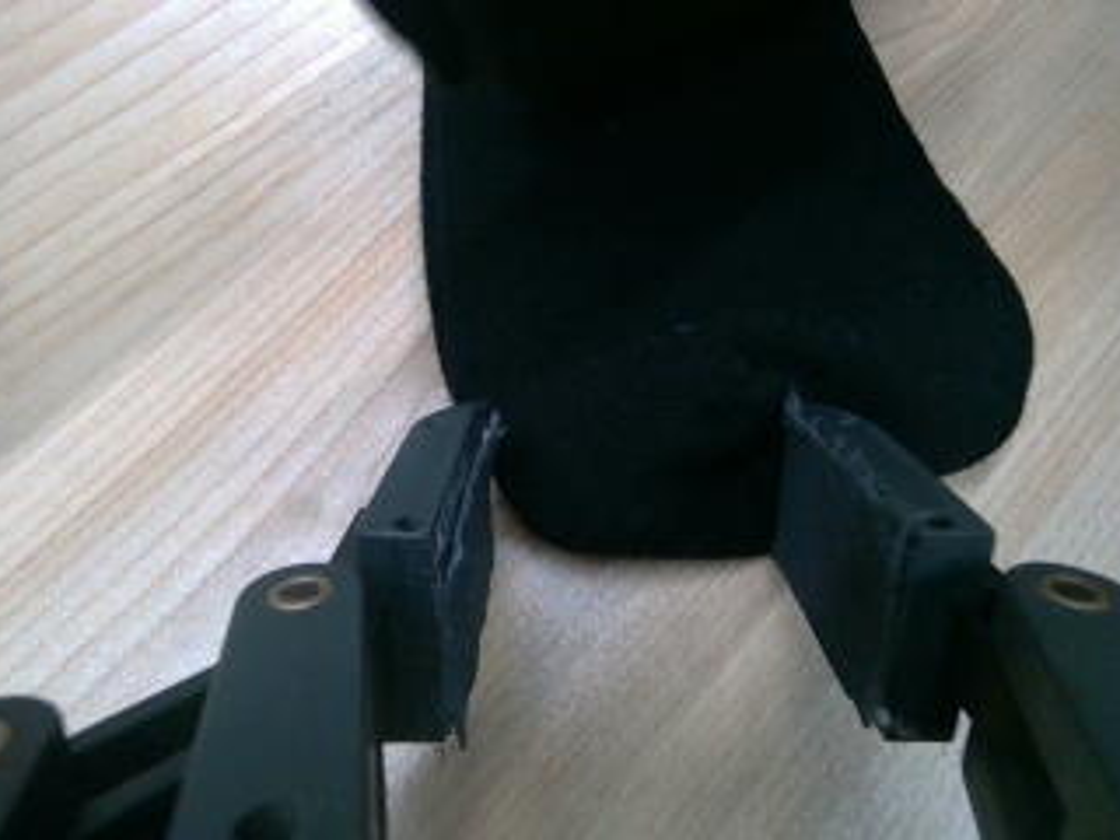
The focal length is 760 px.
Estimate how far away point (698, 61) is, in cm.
13.5
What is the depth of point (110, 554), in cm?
11.0
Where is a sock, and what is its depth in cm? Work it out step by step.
Position in the image: (708, 250)
Edge pixels: (433, 300), (961, 209)
Apparent span = √((961 - 433)² + (300 - 209)²) = 536 px
Actual span ≈ 8.7 cm
Distance = focal length × actual span / apparent span = 760 × 8.7 / 536 = 12.3 cm
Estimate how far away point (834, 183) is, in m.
0.12
